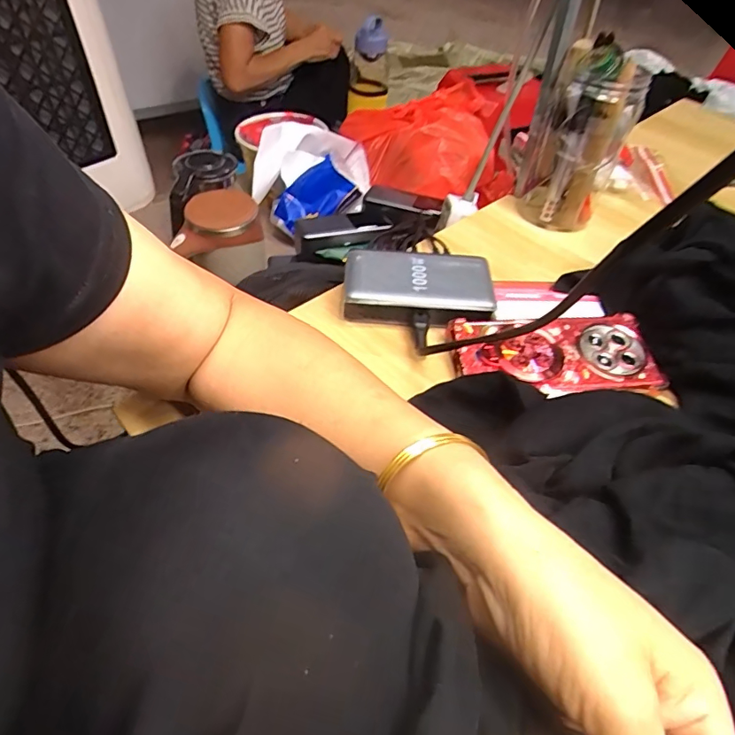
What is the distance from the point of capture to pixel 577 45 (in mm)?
465

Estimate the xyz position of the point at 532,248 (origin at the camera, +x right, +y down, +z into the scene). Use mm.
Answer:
(175, -126, 521)

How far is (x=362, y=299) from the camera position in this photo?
15.94 inches

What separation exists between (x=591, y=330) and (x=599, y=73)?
0.776ft

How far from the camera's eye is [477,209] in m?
0.593

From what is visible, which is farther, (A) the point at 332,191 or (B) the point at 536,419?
(A) the point at 332,191

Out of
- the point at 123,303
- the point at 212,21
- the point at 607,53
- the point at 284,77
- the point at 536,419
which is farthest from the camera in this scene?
the point at 284,77

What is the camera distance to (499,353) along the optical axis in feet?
1.291

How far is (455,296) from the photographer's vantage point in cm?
41.7

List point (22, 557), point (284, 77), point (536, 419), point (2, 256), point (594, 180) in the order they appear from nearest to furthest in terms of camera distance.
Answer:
1. point (2, 256)
2. point (22, 557)
3. point (536, 419)
4. point (594, 180)
5. point (284, 77)

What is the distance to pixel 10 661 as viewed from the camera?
178mm

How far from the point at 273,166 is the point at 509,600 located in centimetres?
73.2

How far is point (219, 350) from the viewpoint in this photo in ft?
0.917

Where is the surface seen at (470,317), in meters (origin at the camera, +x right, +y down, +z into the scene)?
(0.086, -0.042, 0.412)

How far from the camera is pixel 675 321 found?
402 mm

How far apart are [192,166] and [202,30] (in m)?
0.868

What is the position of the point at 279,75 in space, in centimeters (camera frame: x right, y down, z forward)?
(-25.5, -84.5, 142.5)

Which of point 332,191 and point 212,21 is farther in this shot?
point 212,21

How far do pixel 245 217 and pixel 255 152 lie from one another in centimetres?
22.0

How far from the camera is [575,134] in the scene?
47.6 cm

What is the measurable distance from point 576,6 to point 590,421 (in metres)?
0.360

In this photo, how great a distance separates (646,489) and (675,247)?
254 mm

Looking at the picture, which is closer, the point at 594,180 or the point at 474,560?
the point at 474,560
